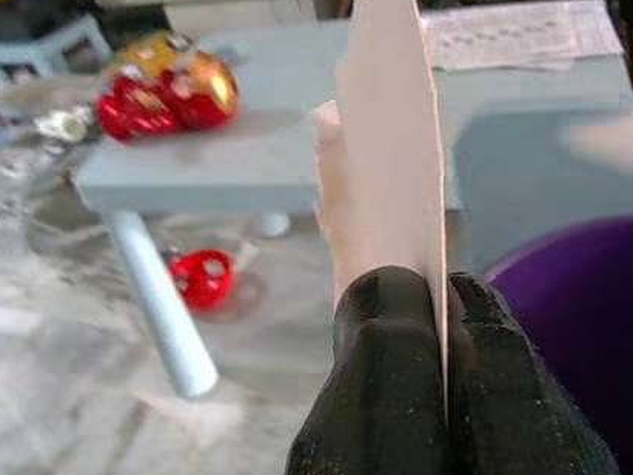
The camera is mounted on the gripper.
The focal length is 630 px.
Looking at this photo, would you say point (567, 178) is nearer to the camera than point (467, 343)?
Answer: No
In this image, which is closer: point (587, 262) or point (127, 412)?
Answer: point (587, 262)
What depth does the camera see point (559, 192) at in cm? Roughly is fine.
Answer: 45
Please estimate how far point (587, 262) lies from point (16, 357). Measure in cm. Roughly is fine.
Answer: 120
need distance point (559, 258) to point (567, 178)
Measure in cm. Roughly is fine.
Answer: 8
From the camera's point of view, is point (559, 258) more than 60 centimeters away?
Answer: No
